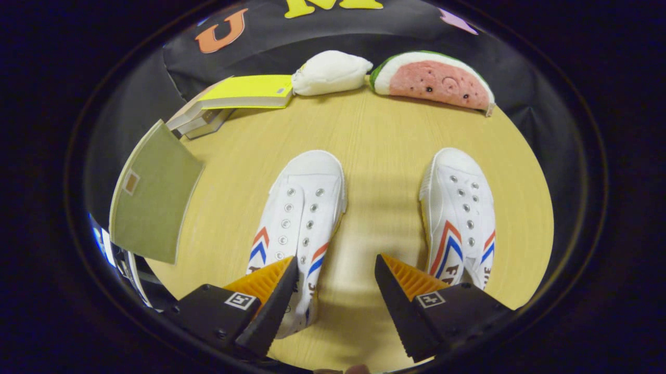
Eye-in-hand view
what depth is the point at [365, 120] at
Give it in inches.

It's roughly 10.7in from the lens.

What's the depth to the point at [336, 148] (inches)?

Around 9.5in.

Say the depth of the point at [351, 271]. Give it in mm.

That's 145mm.

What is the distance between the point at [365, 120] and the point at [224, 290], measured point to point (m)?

About 0.319m, straight-line.

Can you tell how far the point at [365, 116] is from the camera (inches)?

That's 11.0in.

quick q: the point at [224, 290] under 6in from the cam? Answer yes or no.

Yes

